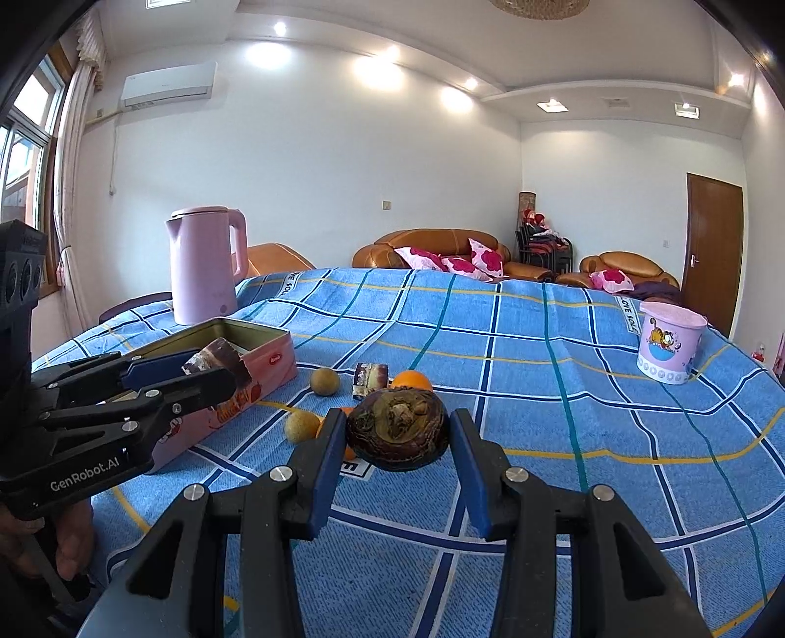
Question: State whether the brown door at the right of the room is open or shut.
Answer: The brown door is shut.

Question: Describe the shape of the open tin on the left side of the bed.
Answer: The tin is a rectangular box.

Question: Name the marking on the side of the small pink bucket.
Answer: An orange cartoon cat

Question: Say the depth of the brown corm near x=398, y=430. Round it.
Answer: roughly 4in

